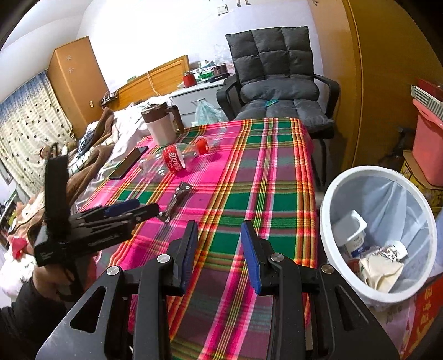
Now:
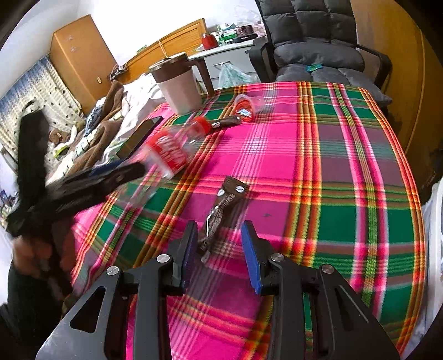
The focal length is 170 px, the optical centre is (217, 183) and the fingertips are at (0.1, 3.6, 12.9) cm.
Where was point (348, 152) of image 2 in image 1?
[258, 165]
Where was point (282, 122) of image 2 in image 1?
[223, 150]
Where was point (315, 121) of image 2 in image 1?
[243, 148]
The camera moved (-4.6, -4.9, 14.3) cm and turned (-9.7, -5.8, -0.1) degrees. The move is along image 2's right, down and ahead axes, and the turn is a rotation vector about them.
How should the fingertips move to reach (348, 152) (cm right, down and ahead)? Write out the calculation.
Same point in image 1: (258, 165)
Lens distortion: too large to triangulate
Depth by eye ~ 15.4 cm
Right of the camera ~ 15.5 cm
Down from the camera ~ -3.7 cm
From the fingertips = (right, down, depth) - fingertips = (15.5, -3.7, 15.4) - (0.1, 3.6, 12.9) = (15.4, -7.3, 2.5) cm
Between the fingers? no
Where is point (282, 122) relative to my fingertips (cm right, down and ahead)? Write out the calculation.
Same point in image 1: (223, 150)
Lens distortion: too large to triangulate
Depth by eye ~ 22.6 cm
Right of the camera ~ 9.7 cm
Down from the camera ~ -9.0 cm
From the fingertips = (right, down, depth) - fingertips = (9.7, -9.0, 22.6) - (0.1, 3.6, 12.9) = (9.6, -12.6, 9.7) cm
Between the fingers? no
